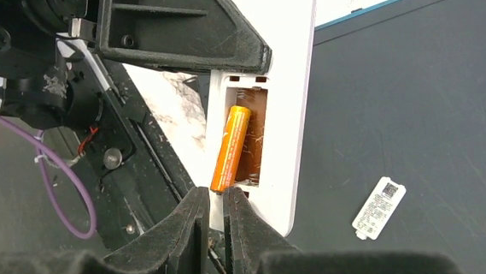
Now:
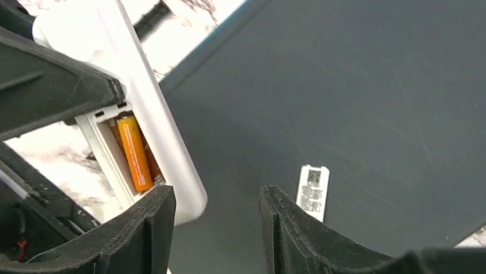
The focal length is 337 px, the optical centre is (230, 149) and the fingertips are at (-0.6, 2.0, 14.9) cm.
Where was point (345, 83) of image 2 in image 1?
[459, 120]
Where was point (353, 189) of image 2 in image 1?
[420, 216]
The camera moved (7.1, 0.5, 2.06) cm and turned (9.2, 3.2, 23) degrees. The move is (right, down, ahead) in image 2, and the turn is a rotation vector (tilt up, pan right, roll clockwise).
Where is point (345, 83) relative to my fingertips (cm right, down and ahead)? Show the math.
Match in image 1: (459, 120)
Lens distortion: small
Corrected for the turn = (459, 120) rotated by (-9.2, -3.2, -23) degrees = (411, 94)
Shift in x = 411 − 345 = 66 px
Pixels from centre = 411 − 230 = 181 px
Depth = (focal length × move right − pixels from centre × move ahead) ÷ shift = (337 × 7.1 − 181 × 2.06) ÷ 66 = (2392.7 − 372.86) ÷ 66 = 2019.84 ÷ 66 = 30.6 cm
Right of the camera ≈ 10.6 cm
Down from the camera ≈ -6.1 cm
Offset = (right, down, depth) − fingertips = (10.6, -6.1, 30.6) − (-0.6, 2.0, 14.9) = (11.2, -8.1, 15.7) cm
Would the fingertips close on that exact spot? no
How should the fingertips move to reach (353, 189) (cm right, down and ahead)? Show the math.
Match in image 1: (420, 216)
Lens distortion: small
Corrected for the turn = (420, 216) rotated by (-9.2, -3.2, -23) degrees = (422, 193)
Shift in x = 422 − 353 = 69 px
Pixels from centre = 422 − 230 = 192 px
Depth = (focal length × move right − pixels from centre × move ahead) ÷ shift = (337 × 7.1 − 192 × 2.06) ÷ 69 = (2392.7 − 395.52) ÷ 69 = 1997.18 ÷ 69 = 28.9 cm
Right of the camera = (x − centre x) × depth ÷ focal length = (353 − 230) × 28.9 ÷ 337 = 10.5 cm
Down from the camera = (y − centre y) × depth ÷ focal length = (189 − 149) × 28.9 ÷ 337 = 3.4 cm
Offset = (right, down, depth) − fingertips = (10.5, 3.4, 28.9) − (-0.6, 2.0, 14.9) = (11.1, 1.4, 14.0) cm
Would the fingertips close on that exact spot? no
